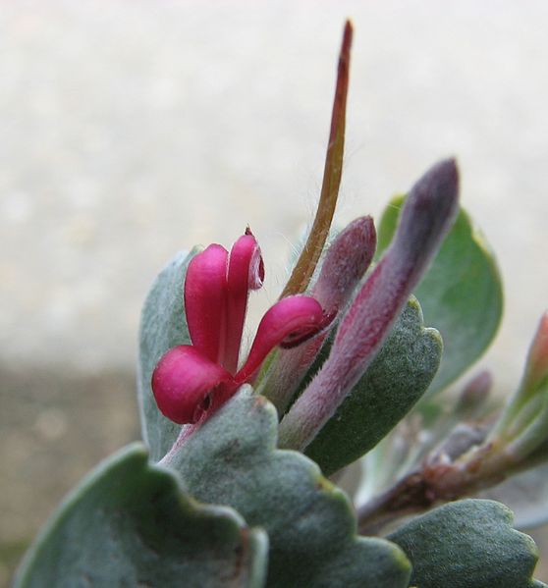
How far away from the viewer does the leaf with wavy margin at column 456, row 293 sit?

12.8 centimeters.

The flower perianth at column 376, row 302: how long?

2.1 centimeters.

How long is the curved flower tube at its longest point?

1.3 centimeters.

